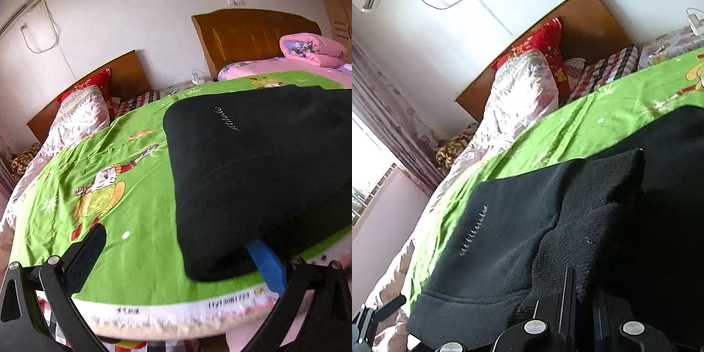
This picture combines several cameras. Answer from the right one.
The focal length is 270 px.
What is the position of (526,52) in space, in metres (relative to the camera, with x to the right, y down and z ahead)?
(-0.035, -0.699, 1.398)

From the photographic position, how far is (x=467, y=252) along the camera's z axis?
10.59 inches

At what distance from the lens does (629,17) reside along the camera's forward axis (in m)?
1.287

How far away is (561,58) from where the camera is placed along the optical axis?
1449 millimetres

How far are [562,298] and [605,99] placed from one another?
0.442 metres

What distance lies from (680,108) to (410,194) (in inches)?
98.22

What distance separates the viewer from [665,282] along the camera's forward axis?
0.135 metres

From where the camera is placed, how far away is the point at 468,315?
0.191 metres

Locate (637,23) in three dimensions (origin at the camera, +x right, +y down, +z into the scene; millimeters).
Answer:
(582, -929, 1288)

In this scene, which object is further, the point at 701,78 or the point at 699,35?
the point at 699,35

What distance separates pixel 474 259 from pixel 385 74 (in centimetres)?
284.7

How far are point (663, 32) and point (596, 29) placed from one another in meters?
0.396

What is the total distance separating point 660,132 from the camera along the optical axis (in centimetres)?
22.4

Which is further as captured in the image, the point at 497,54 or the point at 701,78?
the point at 497,54

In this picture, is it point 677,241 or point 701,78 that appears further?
point 701,78

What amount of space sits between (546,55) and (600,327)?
4.952ft

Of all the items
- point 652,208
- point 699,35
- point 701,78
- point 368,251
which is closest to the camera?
point 652,208

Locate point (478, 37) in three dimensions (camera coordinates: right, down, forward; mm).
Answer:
(-414, -1048, 1813)

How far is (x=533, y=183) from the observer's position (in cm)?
25.5

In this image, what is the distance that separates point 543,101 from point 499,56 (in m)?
0.866

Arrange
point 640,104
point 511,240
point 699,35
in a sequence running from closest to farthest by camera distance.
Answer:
point 511,240 → point 640,104 → point 699,35

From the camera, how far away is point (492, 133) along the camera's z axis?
1634 mm

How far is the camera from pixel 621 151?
0.830ft
